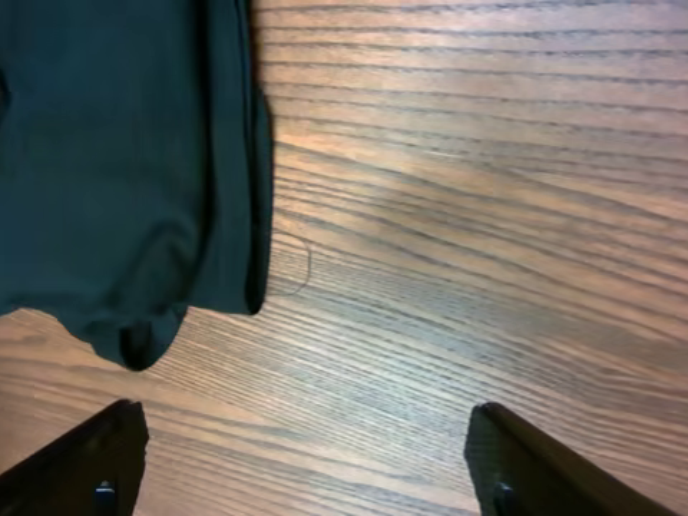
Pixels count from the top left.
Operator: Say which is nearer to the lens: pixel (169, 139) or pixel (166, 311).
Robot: Pixel (169, 139)
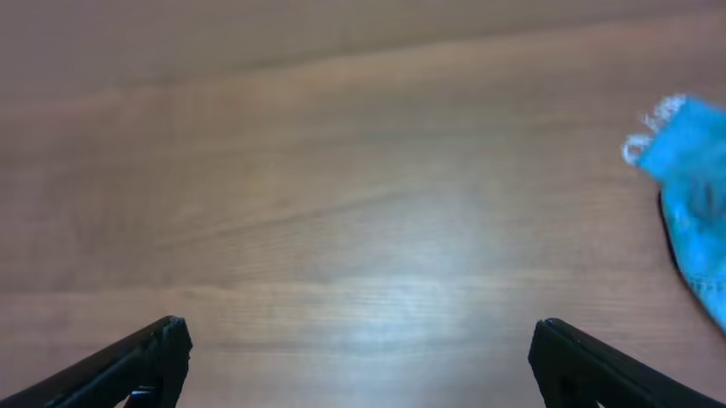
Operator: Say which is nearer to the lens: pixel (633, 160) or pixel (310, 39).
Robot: Pixel (633, 160)
